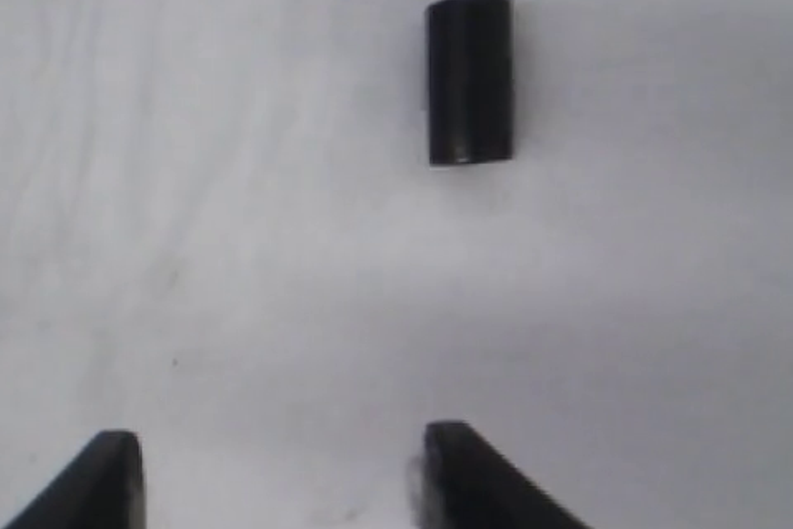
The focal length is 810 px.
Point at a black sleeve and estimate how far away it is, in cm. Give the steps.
Pixel: (471, 78)
Endpoints: (426, 80), (512, 78)
Size in pixels = √((512 - 426)² + (80 - 78)²) = 86 px
True size ≈ 1.8 cm
Distance = focal length × true size / size in pixels = 810 × 1.8 / 86 = 17.0 cm
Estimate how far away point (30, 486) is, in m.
0.20
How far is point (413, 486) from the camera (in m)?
0.20
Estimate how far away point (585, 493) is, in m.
0.19
